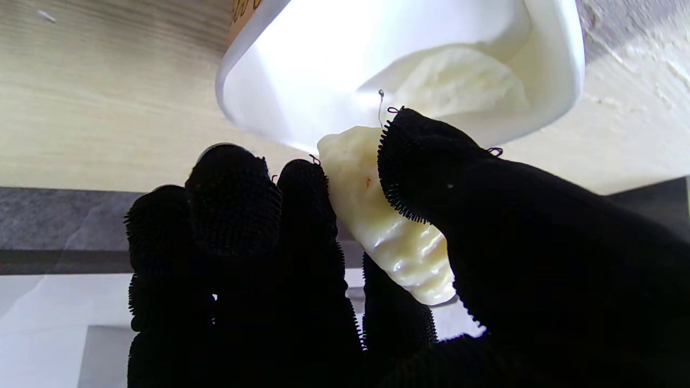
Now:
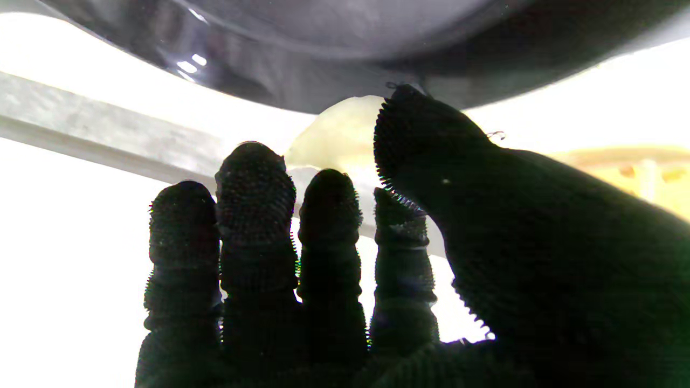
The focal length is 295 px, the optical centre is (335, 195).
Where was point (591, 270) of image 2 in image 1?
on the gripper
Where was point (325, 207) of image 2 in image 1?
moved
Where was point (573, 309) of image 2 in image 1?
on the gripper
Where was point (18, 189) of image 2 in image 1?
out of view
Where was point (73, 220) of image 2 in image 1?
out of view
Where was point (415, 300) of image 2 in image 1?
moved
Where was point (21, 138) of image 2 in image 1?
out of view
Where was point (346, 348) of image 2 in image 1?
on the gripper
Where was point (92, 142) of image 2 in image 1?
out of view
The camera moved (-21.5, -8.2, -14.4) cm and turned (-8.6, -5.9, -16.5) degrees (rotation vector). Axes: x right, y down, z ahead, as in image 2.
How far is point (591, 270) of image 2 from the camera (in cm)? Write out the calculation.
In image 1: it moves with the camera, so can't triangulate
Depth by eye ≈ 4.4 cm
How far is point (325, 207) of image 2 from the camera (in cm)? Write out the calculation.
In image 1: it moved, so can't triangulate
Depth by eye ≈ 10.9 cm
